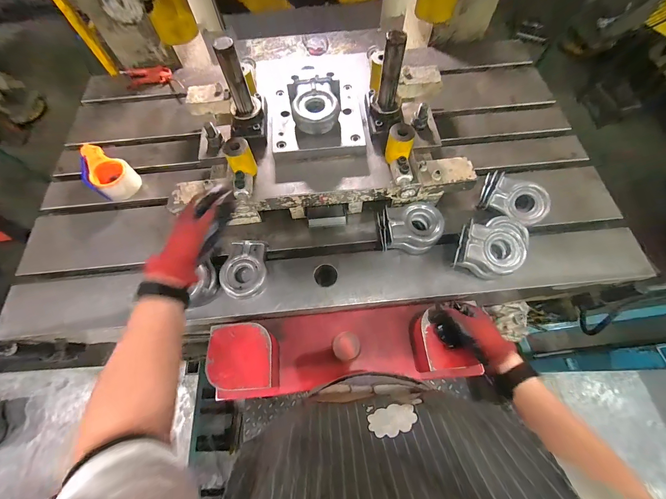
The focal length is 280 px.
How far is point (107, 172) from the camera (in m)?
0.68
